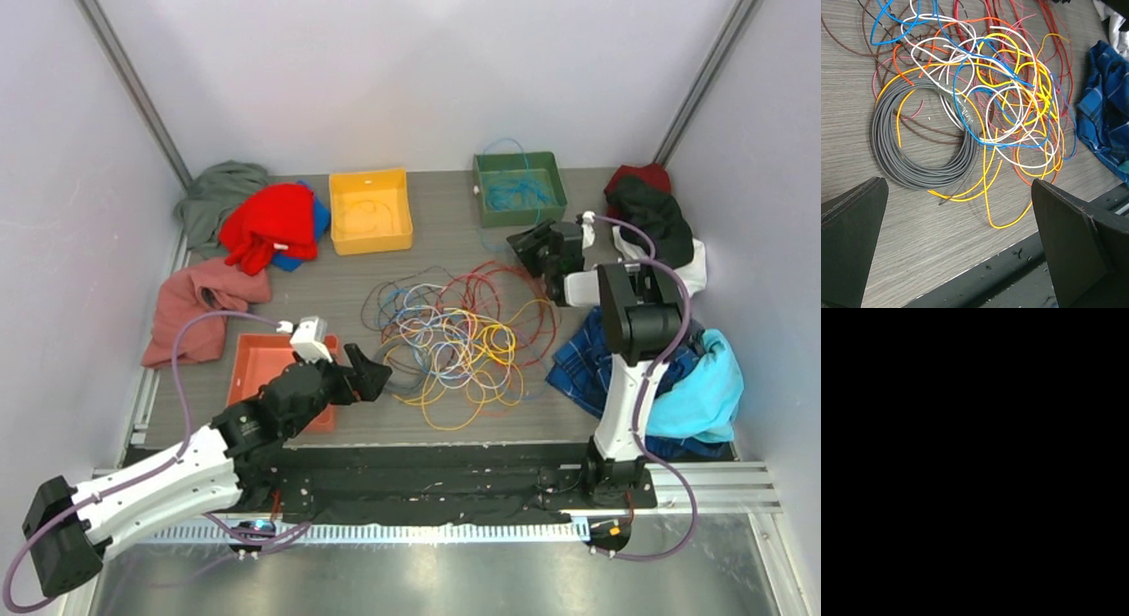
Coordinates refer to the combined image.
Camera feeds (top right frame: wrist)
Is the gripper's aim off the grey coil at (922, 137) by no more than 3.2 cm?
No.
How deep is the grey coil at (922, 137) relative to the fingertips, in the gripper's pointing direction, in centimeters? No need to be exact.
11
